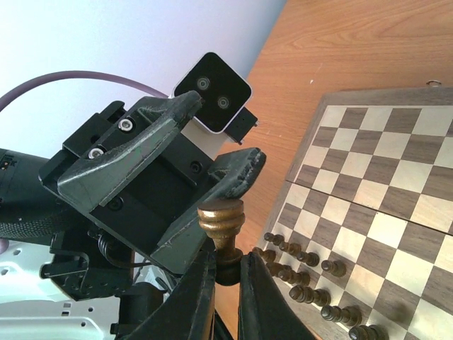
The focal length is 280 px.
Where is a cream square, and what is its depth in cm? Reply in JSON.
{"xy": [409, 272], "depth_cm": 24.2}
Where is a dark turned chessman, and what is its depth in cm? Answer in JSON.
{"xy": [299, 293], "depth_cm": 26.4}
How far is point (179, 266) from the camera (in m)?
0.136
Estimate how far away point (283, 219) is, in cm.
37.9
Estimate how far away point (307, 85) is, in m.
0.484
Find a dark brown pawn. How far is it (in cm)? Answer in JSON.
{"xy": [350, 315], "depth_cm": 25.4}
